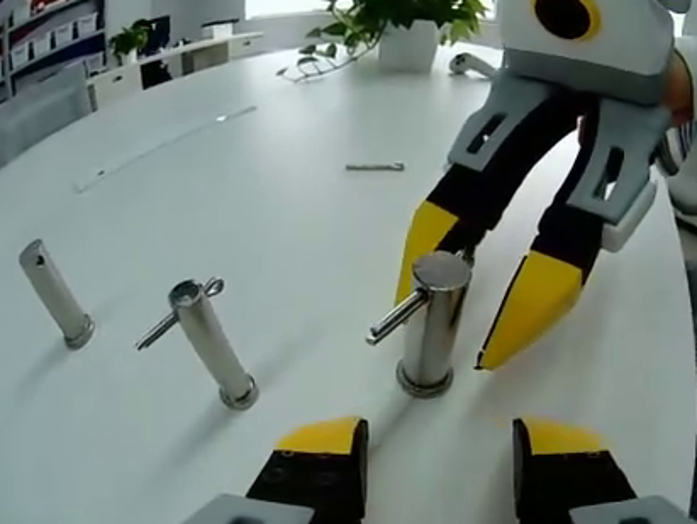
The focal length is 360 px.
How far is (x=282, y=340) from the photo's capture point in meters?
0.17

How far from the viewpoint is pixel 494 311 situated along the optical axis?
0.590 feet

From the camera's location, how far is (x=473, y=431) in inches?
5.09

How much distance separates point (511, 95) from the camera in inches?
5.54

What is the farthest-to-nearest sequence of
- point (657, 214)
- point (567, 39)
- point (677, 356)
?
point (657, 214)
point (677, 356)
point (567, 39)

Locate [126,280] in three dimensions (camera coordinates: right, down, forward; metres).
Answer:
(-0.155, 0.012, 0.212)

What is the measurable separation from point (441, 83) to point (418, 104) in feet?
0.64

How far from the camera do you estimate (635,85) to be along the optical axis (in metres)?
0.09

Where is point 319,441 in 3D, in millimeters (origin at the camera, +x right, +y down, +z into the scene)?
(-10, 49, 90)

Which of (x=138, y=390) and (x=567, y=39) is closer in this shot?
(x=567, y=39)

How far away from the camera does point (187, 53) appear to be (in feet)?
10.16

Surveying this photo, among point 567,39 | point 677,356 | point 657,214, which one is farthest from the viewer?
point 657,214

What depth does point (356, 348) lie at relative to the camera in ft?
0.55

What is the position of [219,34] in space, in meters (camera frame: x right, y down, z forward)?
(-1.488, -2.293, 3.031)

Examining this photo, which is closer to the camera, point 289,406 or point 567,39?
point 567,39

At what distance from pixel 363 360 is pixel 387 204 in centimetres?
13.9

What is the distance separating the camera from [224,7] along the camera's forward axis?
3.46 meters

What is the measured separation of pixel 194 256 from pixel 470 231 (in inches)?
7.05

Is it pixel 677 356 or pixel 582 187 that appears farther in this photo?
pixel 677 356

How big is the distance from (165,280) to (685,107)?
1.035ft

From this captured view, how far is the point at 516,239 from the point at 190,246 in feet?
0.75

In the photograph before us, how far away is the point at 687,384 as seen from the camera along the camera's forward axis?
4.78 inches

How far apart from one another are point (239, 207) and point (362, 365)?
171 millimetres
